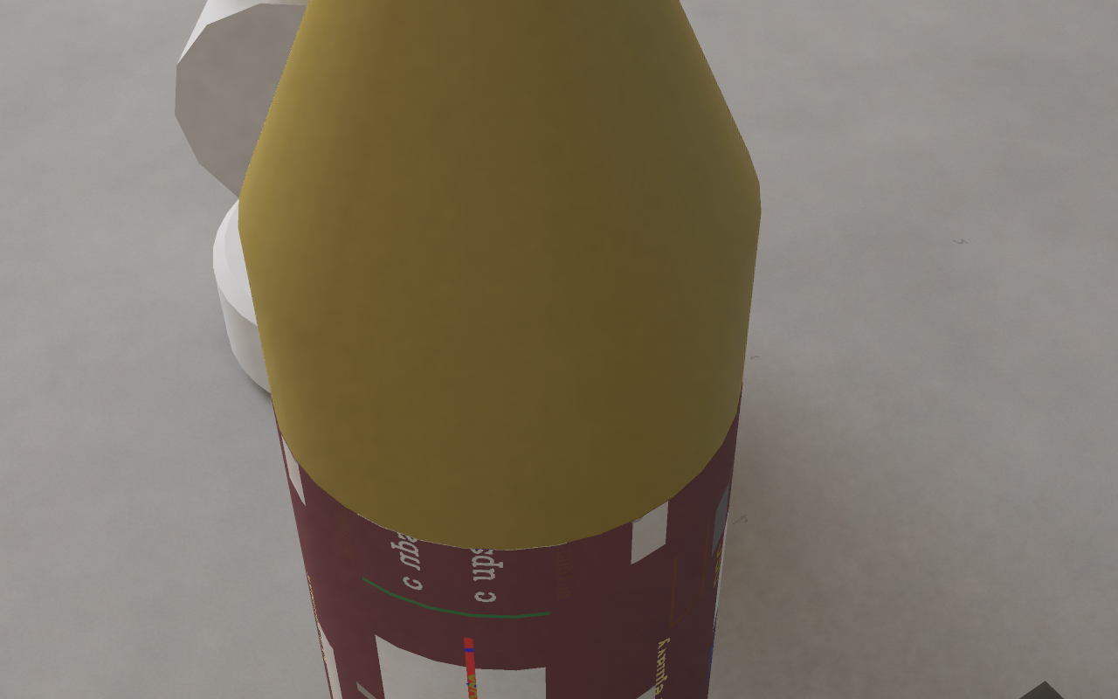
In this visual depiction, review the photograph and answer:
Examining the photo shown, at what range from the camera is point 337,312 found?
0.680ft

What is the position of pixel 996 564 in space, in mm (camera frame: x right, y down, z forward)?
(114, 56, 413)

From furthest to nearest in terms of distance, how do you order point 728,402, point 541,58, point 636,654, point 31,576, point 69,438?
point 69,438, point 31,576, point 636,654, point 728,402, point 541,58

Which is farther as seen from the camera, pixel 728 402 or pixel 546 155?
pixel 728 402

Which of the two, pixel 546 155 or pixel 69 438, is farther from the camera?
pixel 69 438

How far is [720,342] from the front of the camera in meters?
0.223

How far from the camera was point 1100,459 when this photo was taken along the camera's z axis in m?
0.438

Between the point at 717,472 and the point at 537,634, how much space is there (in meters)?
0.038

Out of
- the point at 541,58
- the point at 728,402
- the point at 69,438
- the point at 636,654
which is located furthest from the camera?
the point at 69,438

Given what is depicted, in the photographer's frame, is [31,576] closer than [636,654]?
No

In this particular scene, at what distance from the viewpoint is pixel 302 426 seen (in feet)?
0.759

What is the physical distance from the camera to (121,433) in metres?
0.447

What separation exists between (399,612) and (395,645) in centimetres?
1.0

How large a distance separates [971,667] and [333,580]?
19.8cm

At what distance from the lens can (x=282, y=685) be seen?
0.389 meters

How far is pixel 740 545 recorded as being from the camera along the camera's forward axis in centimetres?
41.8

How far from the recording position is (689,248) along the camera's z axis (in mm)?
209

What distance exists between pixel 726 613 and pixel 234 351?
16.3 cm

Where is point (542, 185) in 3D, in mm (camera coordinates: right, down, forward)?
(-2, -20, 195)

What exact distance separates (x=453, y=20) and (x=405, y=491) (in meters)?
0.070

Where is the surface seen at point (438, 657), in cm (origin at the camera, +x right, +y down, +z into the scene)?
(-1.9, 4.9, 25.3)

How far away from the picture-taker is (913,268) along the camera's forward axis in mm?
493
